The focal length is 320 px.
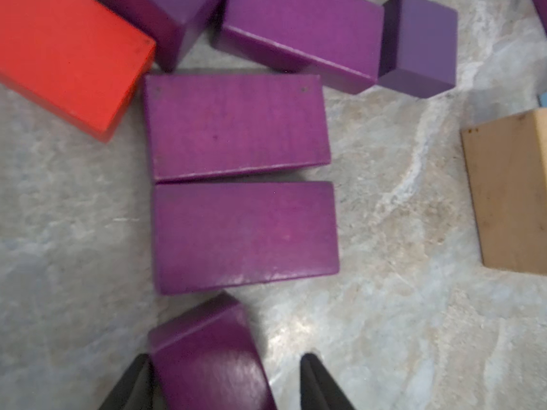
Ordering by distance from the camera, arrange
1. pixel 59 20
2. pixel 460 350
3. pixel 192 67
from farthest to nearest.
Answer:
1. pixel 460 350
2. pixel 192 67
3. pixel 59 20

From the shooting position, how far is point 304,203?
0.348 ft

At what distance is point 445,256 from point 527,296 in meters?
0.054

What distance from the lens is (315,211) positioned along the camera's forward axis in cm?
10.8

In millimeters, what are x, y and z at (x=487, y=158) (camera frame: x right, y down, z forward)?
(88, -19, 149)

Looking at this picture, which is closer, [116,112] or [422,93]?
[116,112]

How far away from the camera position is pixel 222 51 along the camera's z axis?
11.0cm

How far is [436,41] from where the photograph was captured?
13.1 cm

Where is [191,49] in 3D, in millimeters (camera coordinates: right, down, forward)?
(-29, -50, 105)

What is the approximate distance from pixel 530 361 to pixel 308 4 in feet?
0.587

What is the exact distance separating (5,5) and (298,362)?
134 mm

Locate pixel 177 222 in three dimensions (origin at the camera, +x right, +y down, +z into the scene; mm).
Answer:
(-27, 5, 88)

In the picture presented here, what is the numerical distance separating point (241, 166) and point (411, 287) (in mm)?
89

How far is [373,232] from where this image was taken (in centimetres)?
13.5

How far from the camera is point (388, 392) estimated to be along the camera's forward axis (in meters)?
0.136

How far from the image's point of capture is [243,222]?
0.097 meters

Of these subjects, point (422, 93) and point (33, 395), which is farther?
point (422, 93)

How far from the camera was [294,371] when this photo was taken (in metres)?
0.119

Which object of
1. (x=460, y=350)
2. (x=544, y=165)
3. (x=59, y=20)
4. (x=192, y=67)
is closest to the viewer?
(x=59, y=20)

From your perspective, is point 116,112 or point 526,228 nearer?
point 116,112

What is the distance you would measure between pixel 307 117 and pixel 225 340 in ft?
0.225

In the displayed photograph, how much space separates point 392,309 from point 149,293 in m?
0.094

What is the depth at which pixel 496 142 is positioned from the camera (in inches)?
5.70
